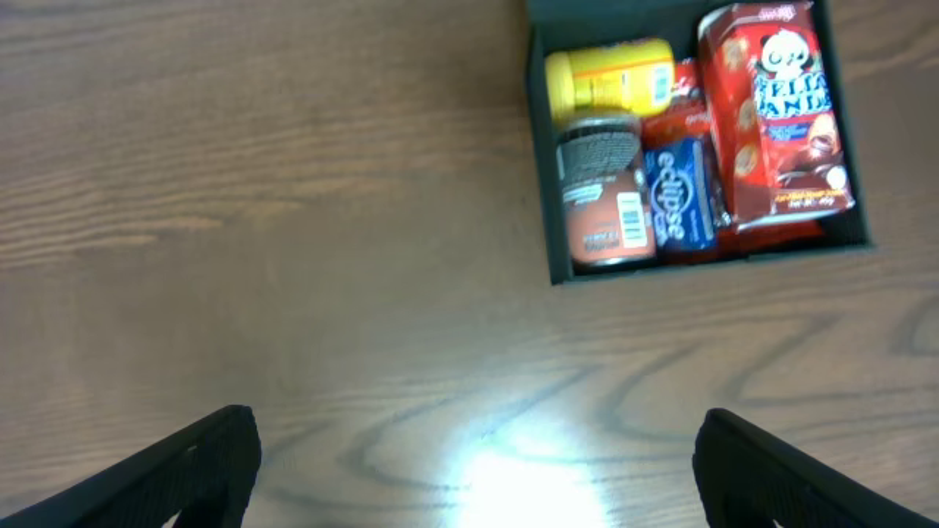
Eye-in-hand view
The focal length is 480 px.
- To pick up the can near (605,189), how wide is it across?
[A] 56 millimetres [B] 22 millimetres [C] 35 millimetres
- A
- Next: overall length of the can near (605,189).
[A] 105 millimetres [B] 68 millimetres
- A
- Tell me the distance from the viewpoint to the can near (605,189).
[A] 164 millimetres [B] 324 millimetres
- B
